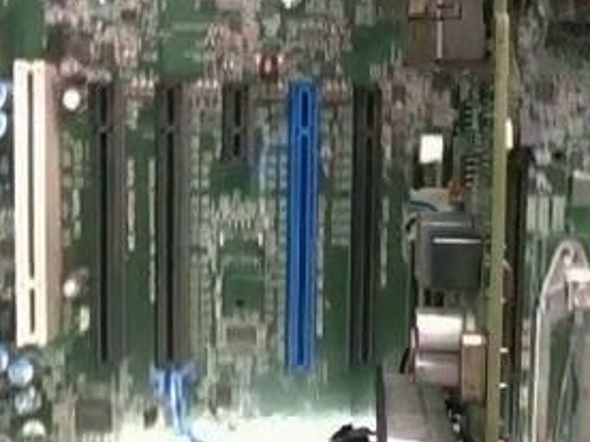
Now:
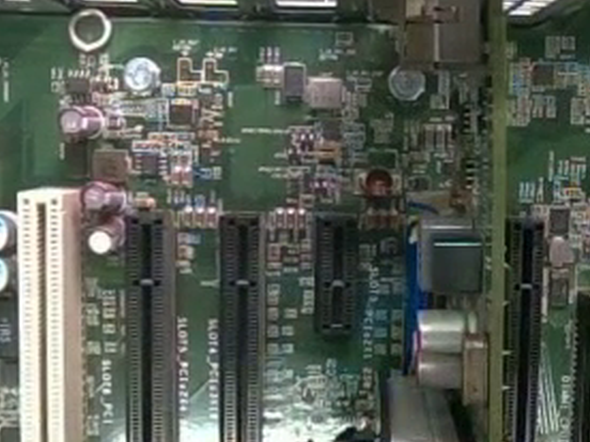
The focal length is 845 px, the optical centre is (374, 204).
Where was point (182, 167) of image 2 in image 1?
[130, 53]
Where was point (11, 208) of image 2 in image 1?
[9, 76]
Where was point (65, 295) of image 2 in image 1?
[46, 137]
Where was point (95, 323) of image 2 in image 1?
[68, 164]
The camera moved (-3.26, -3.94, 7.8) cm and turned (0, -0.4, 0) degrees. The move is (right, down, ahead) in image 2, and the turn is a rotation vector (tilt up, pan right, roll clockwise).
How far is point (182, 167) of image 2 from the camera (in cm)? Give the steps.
Match in image 1: (130, 53)
Lens distortion: small
With the camera's turn undone = (130, 53) rotated by (0, 0.4, 0) degrees = (136, 53)
Disparity in y = 53 − 167 = -114 px
Pixels from centre = 53 − 204 = -151 px
Depth = (focal length × move down − pixels from centre × move ahead) ÷ disparity = (845 × (-3.94) − (-151) × 7.8) ÷ (-114) = (-3329.3 − (-1177.8)) ÷ (-114) = -2151.5 ÷ (-114) = 18.9 cm
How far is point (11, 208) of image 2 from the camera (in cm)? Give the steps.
Match in image 1: (9, 76)
Lens distortion: small
With the camera's turn undone = (9, 76) rotated by (0, 0.4, 0) degrees = (16, 76)
Disparity in y = 76 − 208 = -132 px
Pixels from centre = 76 − 204 = -128 px
Depth = (focal length × move down − pixels from centre × move ahead) ÷ disparity = (845 × (-3.94) − (-128) × 7.8) ÷ (-132) = (-3329.3 − (-998.4)) ÷ (-132) = -2330.9 ÷ (-132) = 17.7 cm
